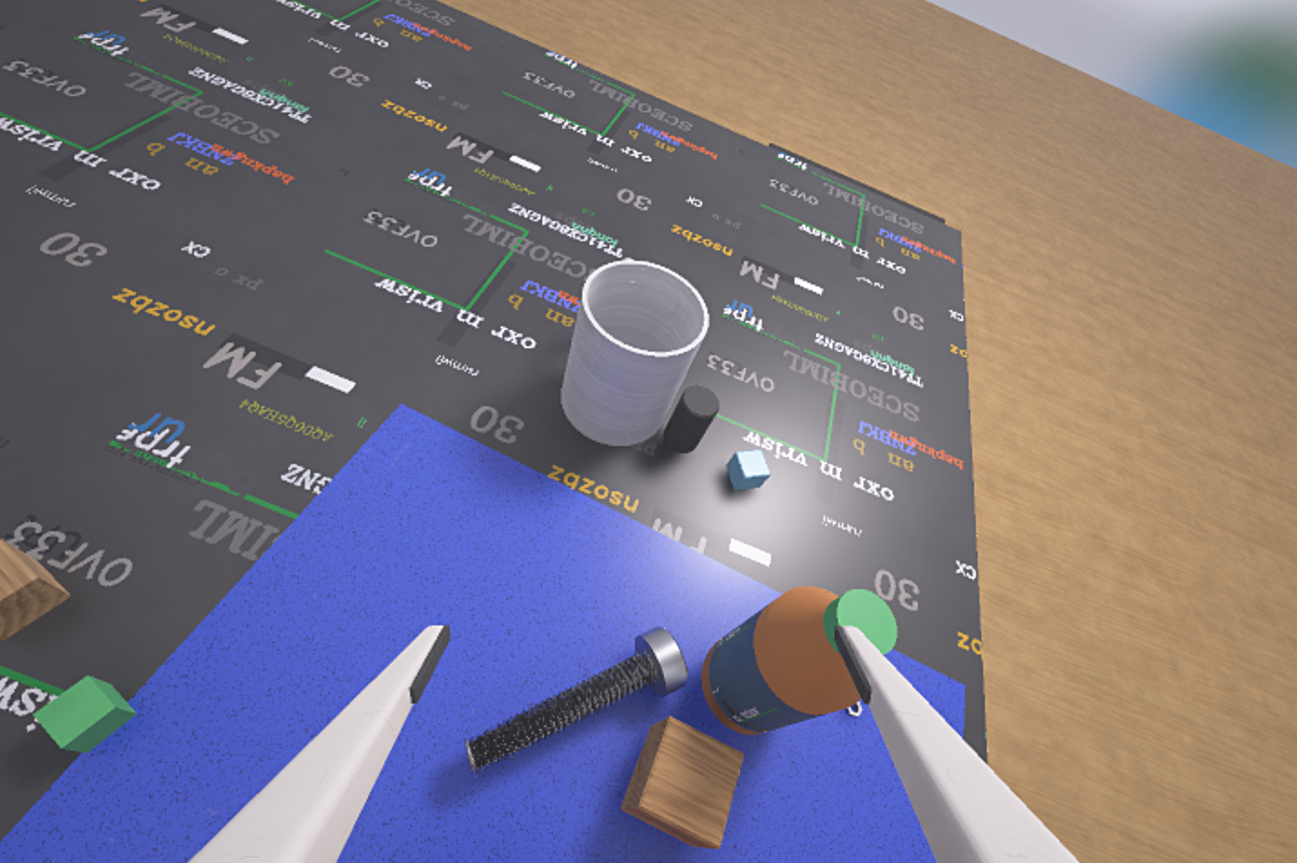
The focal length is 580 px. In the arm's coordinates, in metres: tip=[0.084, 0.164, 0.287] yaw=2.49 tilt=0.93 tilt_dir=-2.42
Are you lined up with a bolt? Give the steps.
Bolt: at (585, 698)
Going straight down, the gripper lands at: (545, 737)
Offset right in the image: about 0.017 m
Offset up in the image: about 0.017 m
Image right, in the arm's axes = (cos(yaw), sin(yaw)) = (cos(2.49), sin(2.49)) = (-0.795, 0.606)
Image up, in the arm's axes = (-sin(yaw), cos(yaw)) = (-0.606, -0.795)
Move = offset right * image right + offset up * image up = 0.017 * (-0.795, 0.606) + 0.017 * (-0.606, -0.795) = (-0.024, -0.003) m
Target = tip + move = (0.084, 0.164) + (-0.024, -0.003) = (0.060, 0.161) m
Distance to move = sqrt((-0.024)^2 + (-0.003)^2) = 0.024 m
Lined up (within 0.02 m)? 0.024 >= 0.02, so no
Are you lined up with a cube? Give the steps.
Cube: at (84, 715)
Going straight down, the gripper lands at: (545, 737)
Offset right in the image: about -0.215 m
Offset up in the image: about 0.001 m
Image right, in the arm's axes = (cos(yaw), sin(yaw)) = (cos(2.49), sin(2.49)) = (-0.795, 0.606)
Image up, in the arm's axes = (-sin(yaw), cos(yaw)) = (-0.606, -0.795)
Move = offset right * image right + offset up * image up = -0.215 * (-0.795, 0.606) + 0.001 * (-0.606, -0.795) = (0.170, -0.131) m
Target = tip + move = (0.084, 0.164) + (0.170, -0.131) = (0.254, 0.033) m
Distance to move = sqrt(0.170^2 + (-0.131)^2) = 0.215 m
Lined up (within 0.02 m)? 0.215 >= 0.02, so no
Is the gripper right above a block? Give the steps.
Block: at (684, 784)
Going straight down, the gripper lands at: (545, 737)
Offset right in the image: about 0.069 m
Offset up in the image: about -0.024 m
Image right, in the arm's axes = (cos(yaw), sin(yaw)) = (cos(2.49), sin(2.49)) = (-0.795, 0.606)
Image up, in the arm's axes = (-sin(yaw), cos(yaw)) = (-0.606, -0.795)
Move = offset right * image right + offset up * image up = 0.069 * (-0.795, 0.606) + (-0.024) * (-0.606, -0.795) = (-0.040, 0.061) m
Target = tip + move = (0.084, 0.164) + (-0.040, 0.061) = (0.044, 0.225) m
Distance to move = sqrt((-0.040)^2 + 0.061^2) = 0.073 m
Lined up (within 0.02 m)? 0.073 >= 0.02, so no
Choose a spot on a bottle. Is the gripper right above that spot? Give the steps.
Bottle: at (791, 659)
Going straight down, the gripper lands at: (545, 737)
Offset right in the image: about 0.104 m
Offset up in the image: about 0.025 m
Image right, in the arm's axes = (cos(yaw), sin(yaw)) = (cos(2.49), sin(2.49)) = (-0.795, 0.606)
Image up, in the arm's axes = (-sin(yaw), cos(yaw)) = (-0.606, -0.795)
Move = offset right * image right + offset up * image up = 0.104 * (-0.795, 0.606) + 0.025 * (-0.606, -0.795) = (-0.098, 0.043) m
Target = tip + move = (0.084, 0.164) + (-0.098, 0.043) = (-0.014, 0.207) m
Distance to move = sqrt((-0.098)^2 + 0.043^2) = 0.107 m
Lined up (within 0.02 m)? 0.107 >= 0.02, so no
